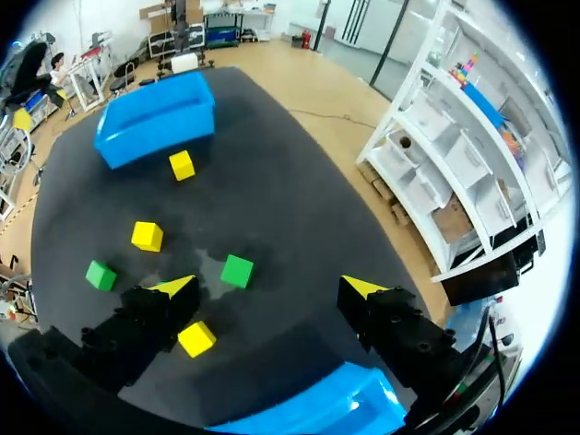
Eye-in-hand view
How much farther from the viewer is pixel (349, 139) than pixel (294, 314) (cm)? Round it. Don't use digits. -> one hundred thirty-two centimetres
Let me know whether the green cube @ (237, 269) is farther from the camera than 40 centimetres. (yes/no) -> no
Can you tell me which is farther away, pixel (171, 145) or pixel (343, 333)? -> pixel (171, 145)
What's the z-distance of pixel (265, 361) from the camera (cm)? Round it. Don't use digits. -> eighteen centimetres
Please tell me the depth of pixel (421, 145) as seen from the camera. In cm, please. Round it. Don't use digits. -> ninety centimetres
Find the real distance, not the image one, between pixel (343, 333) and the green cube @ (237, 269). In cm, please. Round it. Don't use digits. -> sixteen centimetres
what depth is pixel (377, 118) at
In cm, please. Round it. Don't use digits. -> one hundred eighty-three centimetres
